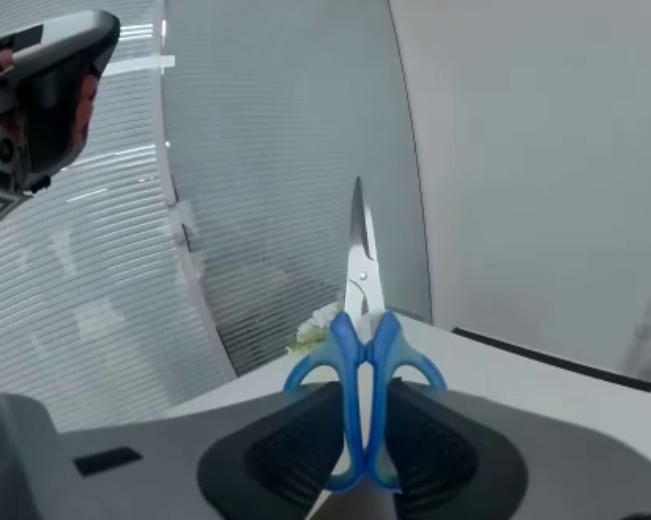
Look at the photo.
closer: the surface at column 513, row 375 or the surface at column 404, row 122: surface at column 513, row 375
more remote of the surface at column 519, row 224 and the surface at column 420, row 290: surface at column 420, row 290
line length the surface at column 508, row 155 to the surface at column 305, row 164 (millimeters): 916
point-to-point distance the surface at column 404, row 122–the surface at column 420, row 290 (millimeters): 928
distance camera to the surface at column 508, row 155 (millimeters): 856
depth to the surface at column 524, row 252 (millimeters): 890
